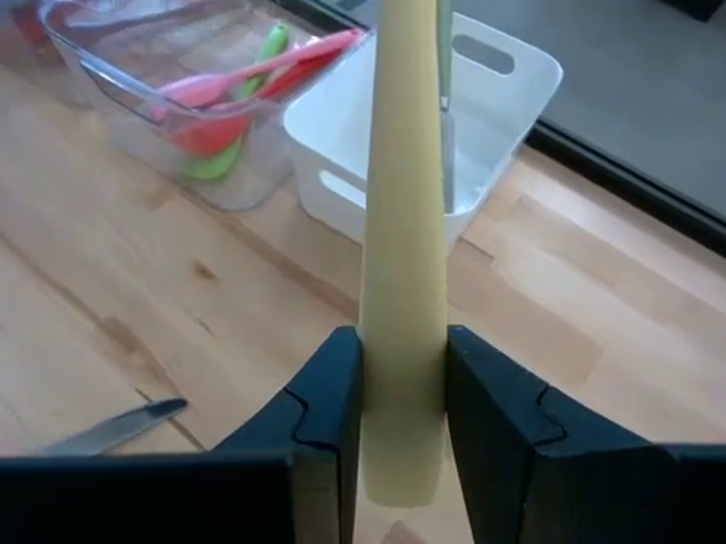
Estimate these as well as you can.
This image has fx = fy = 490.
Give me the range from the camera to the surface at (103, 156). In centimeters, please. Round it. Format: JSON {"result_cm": 39}
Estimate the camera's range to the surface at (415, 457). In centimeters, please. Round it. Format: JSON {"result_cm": 10}
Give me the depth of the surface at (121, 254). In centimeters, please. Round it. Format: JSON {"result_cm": 35}
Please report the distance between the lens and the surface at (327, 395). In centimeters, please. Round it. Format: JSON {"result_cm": 7}
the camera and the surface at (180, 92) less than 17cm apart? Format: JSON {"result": false}
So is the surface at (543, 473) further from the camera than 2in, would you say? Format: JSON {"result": true}
